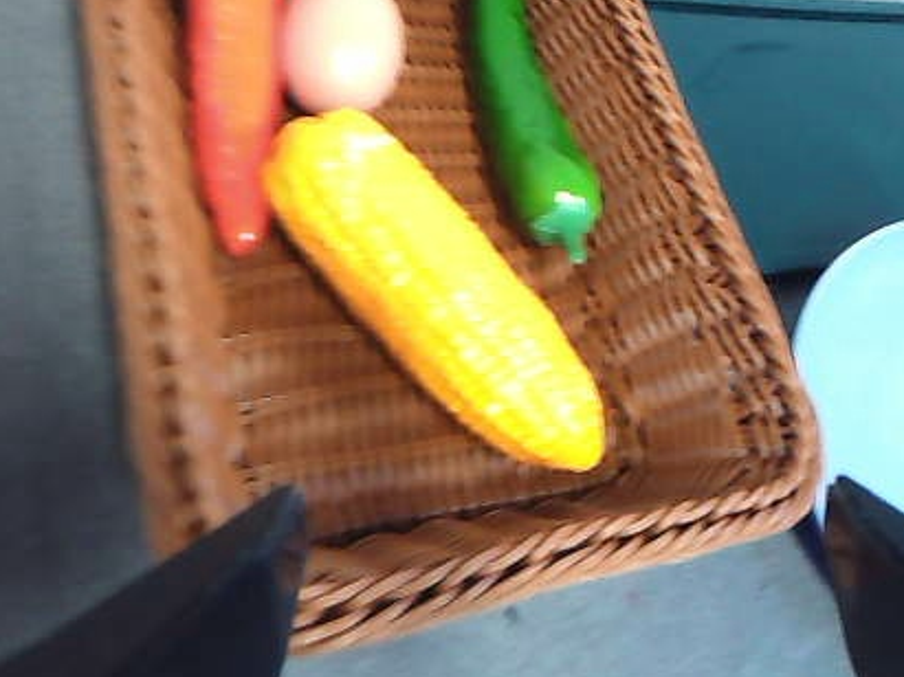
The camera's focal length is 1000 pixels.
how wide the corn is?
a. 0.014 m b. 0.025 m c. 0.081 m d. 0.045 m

d.

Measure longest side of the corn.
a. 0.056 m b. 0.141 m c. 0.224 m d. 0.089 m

b.

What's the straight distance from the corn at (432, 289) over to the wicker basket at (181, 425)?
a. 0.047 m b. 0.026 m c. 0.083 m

c.

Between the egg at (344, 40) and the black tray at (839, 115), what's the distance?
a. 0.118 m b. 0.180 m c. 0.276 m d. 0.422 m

c.

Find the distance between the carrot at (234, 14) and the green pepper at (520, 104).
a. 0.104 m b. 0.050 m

a.

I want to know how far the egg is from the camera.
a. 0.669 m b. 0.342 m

b.

